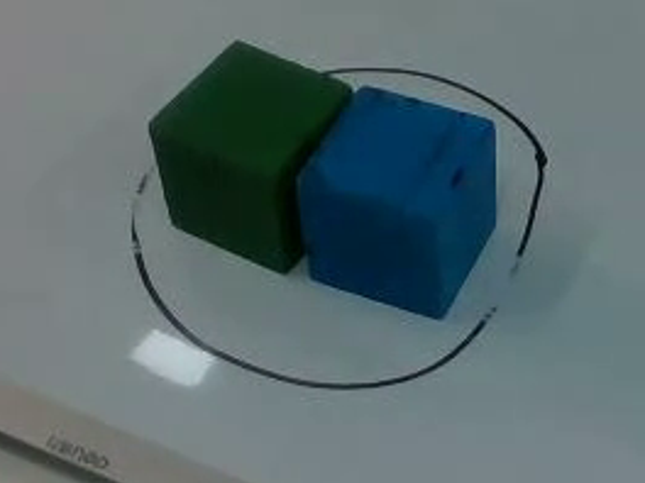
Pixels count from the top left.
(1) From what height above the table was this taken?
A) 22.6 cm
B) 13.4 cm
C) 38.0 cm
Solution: C
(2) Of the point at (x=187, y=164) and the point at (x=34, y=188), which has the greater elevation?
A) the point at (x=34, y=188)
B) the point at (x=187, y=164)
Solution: B
